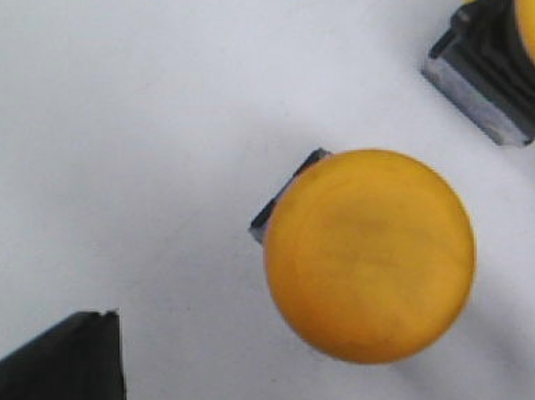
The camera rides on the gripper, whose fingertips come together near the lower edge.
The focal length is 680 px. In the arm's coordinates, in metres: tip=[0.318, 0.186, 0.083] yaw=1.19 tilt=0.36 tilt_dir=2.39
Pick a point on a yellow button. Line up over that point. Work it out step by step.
Yellow button: pixel (367, 238)
Spot straight below the gripper: (351, 385)
Offset right in the picture ≈ 0.001 m
Offset up in the picture ≈ 0.026 m
Picture right, in the arm's axes = (cos(yaw), sin(yaw)) = (cos(1.19), sin(1.19)) = (0.372, 0.928)
Picture up, in the arm's axes = (-sin(yaw), cos(yaw)) = (-0.928, 0.372)
Move = offset right * picture right + offset up * picture up = 0.001 * (0.372, 0.928) + 0.026 * (-0.928, 0.372) = (-0.024, 0.011) m
Goal = tip + move = (0.318, 0.186) + (-0.024, 0.011) = (0.294, 0.197) m
Length of the move = sqrt((-0.024)^2 + 0.011^2) = 0.026 m
Lined up before the move (within 0.02 m)? 0.026 >= 0.02, so no
